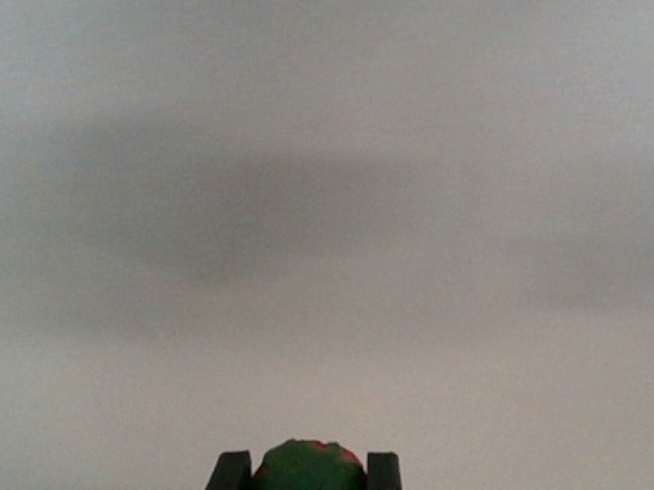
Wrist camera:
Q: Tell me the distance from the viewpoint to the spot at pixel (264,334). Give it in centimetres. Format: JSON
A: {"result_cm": 31.2}
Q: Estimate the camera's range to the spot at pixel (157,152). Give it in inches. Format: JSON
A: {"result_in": 10.6}
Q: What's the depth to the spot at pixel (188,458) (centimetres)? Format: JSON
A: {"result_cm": 38.1}
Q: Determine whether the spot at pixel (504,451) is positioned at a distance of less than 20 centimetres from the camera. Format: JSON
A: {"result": false}
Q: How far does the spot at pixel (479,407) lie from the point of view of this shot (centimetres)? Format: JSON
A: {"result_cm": 30.8}
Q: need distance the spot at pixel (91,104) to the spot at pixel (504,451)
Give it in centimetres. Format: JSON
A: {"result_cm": 24.7}
